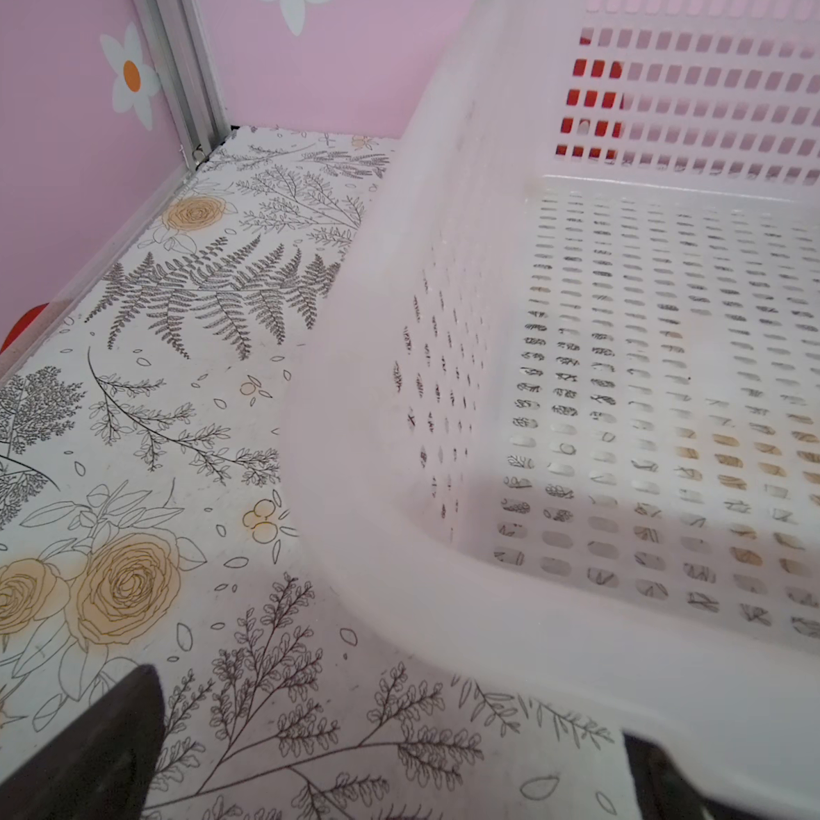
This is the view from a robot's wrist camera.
Along the tool's pointing axis, how far past the tip is the white basket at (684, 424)?
The white basket is 11.1 centimetres ahead.
How far left or right of the fingertips is the white basket?
Estimate: 12.3 centimetres right.
